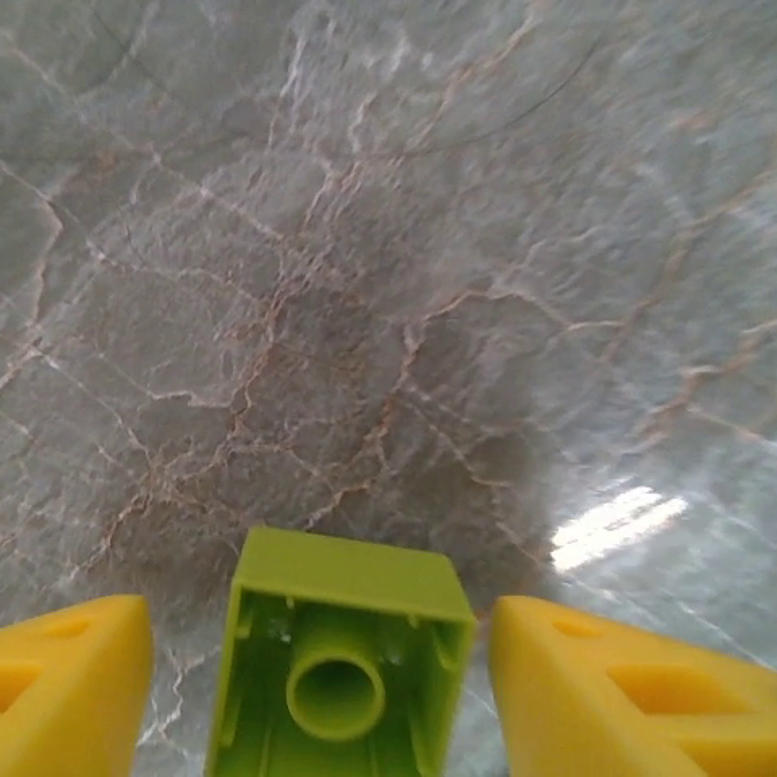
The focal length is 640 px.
**The small lime green lego at (x=348, y=635) is how far from the camera? Answer in meters. Round it. Number only.**
0.09

